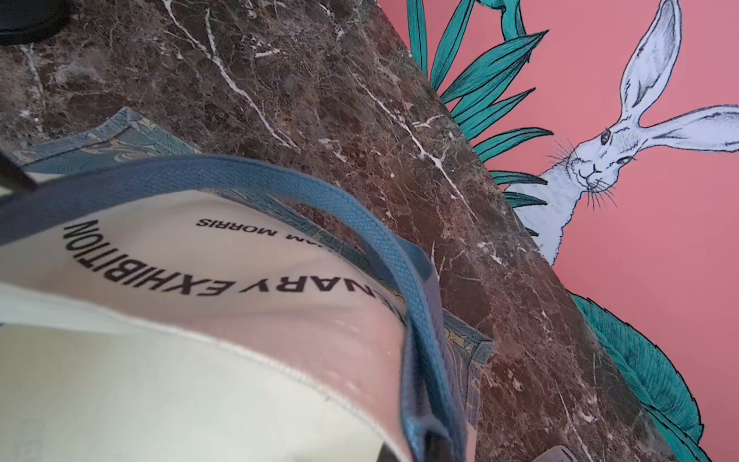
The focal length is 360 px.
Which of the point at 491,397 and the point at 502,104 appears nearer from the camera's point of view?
the point at 491,397

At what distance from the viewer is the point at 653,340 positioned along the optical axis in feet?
1.394

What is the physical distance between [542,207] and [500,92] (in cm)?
16.9

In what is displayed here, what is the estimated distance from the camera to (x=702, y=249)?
360mm

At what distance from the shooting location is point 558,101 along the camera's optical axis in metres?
0.448

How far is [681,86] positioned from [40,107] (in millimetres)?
642

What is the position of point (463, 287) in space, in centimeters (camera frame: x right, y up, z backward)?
(12.2, -6.9, -44.6)

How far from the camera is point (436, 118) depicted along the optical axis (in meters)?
0.580

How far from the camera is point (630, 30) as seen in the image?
1.219 ft

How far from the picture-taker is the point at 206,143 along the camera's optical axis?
428 mm

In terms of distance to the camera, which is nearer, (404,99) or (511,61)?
(511,61)

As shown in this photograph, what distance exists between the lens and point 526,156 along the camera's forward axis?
0.504 metres

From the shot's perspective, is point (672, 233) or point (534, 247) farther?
point (534, 247)

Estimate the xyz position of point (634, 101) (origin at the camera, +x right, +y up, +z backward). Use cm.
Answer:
(30.2, 13.8, -38.2)

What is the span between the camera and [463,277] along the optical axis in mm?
453

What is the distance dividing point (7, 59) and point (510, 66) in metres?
0.560

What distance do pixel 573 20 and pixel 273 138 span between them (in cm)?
38.3

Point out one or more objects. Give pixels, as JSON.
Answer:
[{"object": "blue strap", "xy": [235, 171]}]
